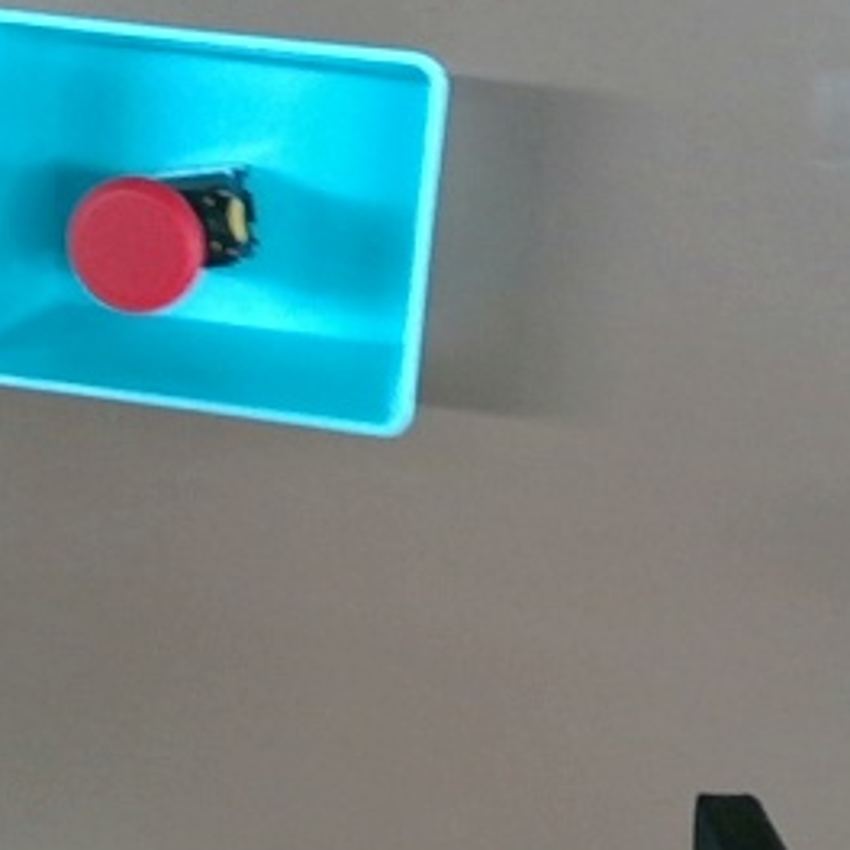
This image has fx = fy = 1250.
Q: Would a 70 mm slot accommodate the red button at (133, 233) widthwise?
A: yes
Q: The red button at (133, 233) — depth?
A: That's 34.2 cm.
